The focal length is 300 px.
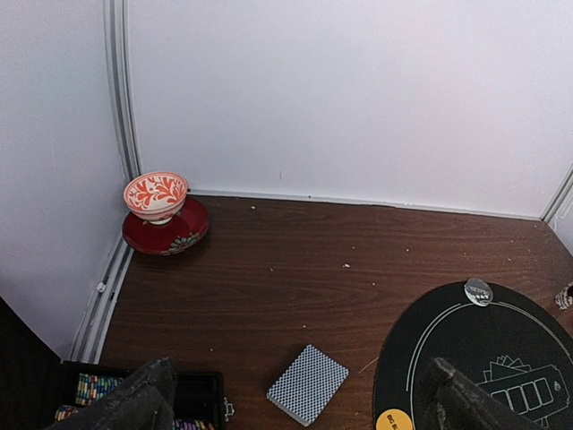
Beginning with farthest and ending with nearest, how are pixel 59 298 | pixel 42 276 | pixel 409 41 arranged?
pixel 409 41 → pixel 59 298 → pixel 42 276

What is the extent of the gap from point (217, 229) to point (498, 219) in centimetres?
71.0

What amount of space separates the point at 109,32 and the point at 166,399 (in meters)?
0.55

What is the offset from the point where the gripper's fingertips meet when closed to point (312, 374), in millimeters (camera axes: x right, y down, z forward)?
(20, 126, 237)

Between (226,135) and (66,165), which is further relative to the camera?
(226,135)

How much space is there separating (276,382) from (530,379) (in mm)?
414

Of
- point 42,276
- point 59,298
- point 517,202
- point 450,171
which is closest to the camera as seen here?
point 42,276

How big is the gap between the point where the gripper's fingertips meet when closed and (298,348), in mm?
302

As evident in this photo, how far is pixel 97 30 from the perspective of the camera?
34.4cm

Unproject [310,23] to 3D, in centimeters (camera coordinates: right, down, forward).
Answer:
(2.7, -33.4, 42.7)

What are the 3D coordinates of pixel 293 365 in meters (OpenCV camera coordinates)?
(-0.001, 0.169, 0.335)

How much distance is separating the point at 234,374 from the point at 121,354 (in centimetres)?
15.2

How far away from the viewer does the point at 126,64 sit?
431 millimetres

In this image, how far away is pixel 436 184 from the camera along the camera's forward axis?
64.9cm

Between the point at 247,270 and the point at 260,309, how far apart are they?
7.5cm

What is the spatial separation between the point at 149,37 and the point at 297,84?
280mm

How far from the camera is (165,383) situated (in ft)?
0.30

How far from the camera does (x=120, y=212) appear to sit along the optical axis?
547 millimetres

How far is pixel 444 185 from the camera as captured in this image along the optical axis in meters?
0.65

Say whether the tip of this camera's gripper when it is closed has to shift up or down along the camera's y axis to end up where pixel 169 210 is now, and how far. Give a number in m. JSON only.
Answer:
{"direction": "up", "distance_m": 0.076}

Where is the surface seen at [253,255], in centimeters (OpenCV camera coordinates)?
(-6.6, 5.2, 49.0)

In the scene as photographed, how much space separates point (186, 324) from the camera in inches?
14.80

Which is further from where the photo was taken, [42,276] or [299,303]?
[299,303]

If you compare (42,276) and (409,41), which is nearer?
(42,276)

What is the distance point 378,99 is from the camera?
1.705 ft

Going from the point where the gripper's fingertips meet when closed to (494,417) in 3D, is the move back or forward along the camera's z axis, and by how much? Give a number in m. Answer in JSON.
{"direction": "back", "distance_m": 0.040}

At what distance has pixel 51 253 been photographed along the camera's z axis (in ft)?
1.03
